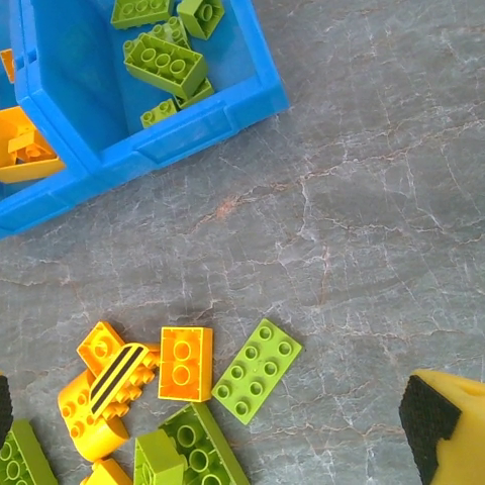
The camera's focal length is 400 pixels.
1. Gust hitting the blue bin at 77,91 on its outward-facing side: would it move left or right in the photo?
Right.
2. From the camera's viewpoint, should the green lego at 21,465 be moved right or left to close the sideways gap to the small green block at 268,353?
Right.
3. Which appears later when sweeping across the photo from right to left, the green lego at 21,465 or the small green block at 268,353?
The green lego.
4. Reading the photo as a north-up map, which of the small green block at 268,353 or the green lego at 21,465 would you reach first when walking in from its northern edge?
The small green block.
